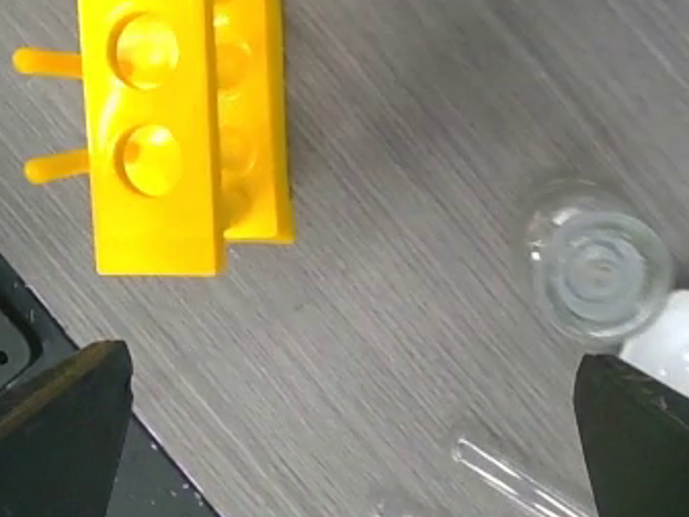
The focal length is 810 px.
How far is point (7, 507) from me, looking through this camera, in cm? Roughly 9.9 cm.
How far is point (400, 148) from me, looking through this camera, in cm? Roughly 31.7 cm.
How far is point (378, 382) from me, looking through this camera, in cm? Roughly 33.5 cm.
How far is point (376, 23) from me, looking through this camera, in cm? Roughly 31.0 cm.
